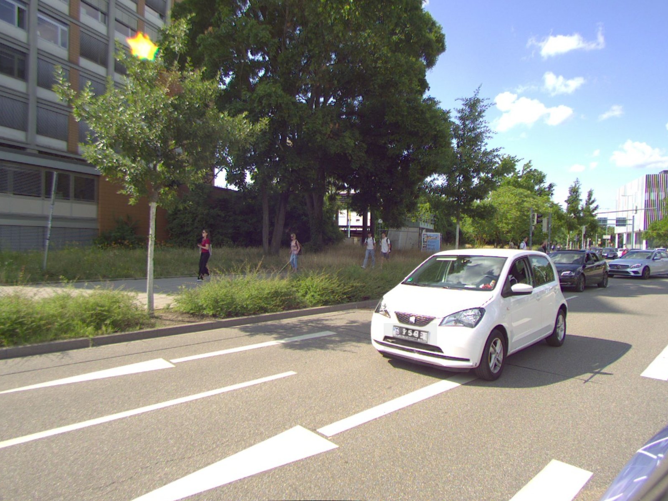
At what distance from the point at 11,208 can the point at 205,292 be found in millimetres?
16389

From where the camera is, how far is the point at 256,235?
1214 inches

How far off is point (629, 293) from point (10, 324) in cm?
1640

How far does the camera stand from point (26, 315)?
581cm

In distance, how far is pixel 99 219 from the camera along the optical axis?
22.7 meters

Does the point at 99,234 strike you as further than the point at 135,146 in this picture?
Yes

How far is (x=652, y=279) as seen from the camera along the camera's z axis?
19.6m

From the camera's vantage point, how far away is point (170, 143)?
753 centimetres

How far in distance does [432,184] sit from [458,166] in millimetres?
1377

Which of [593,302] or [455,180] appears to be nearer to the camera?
[593,302]

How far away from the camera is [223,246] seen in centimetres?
2232

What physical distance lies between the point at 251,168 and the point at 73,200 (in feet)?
34.8

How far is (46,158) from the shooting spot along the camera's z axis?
65.5 ft

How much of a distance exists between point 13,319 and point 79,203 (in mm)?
18853

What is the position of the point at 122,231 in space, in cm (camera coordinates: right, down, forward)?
(-1182, -99, 2267)

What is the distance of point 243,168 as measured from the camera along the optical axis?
18.2 m

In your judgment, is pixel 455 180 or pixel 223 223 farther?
pixel 223 223

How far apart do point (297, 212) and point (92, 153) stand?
22.8 metres

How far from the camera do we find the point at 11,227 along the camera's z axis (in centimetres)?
1879

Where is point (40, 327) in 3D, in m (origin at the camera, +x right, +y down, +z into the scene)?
(-4.35, 1.09, 6.00)

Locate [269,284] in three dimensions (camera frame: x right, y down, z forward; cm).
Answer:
(-146, 74, 925)

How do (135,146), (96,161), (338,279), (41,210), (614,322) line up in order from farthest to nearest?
(41,210) → (338,279) → (614,322) → (96,161) → (135,146)

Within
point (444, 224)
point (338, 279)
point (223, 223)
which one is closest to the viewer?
point (338, 279)
